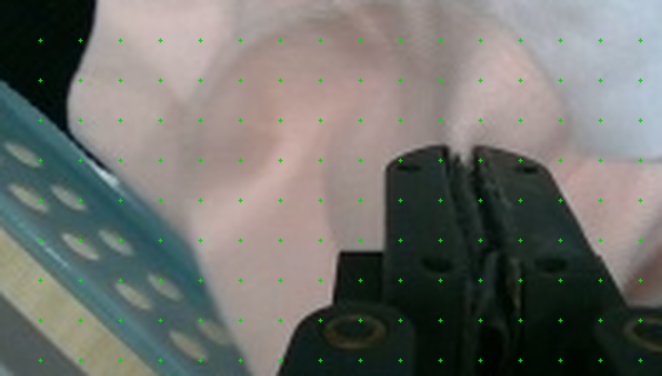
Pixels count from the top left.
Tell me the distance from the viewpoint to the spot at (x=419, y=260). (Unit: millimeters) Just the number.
86
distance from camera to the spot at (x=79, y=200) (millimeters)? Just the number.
182
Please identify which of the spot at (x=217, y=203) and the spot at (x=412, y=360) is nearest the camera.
spot at (x=412, y=360)
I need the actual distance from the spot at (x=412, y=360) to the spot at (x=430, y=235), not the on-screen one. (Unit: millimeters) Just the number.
24
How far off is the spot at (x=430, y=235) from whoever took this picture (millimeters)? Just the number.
91
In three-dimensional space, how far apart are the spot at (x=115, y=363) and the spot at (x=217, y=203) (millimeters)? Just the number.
72
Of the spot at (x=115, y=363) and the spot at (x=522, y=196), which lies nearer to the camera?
spot at (x=522, y=196)
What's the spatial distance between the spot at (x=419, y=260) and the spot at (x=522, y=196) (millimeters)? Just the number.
23
